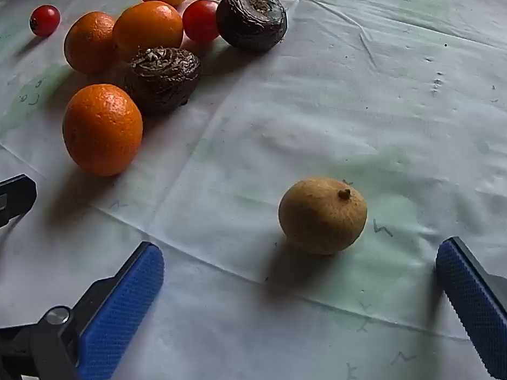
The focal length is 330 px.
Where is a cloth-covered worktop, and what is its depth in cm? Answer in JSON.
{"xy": [412, 51], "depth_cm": 17.8}
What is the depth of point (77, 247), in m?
0.112
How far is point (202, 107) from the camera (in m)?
0.156
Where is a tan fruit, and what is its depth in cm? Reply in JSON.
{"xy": [322, 215], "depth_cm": 9.9}
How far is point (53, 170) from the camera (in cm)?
13.5
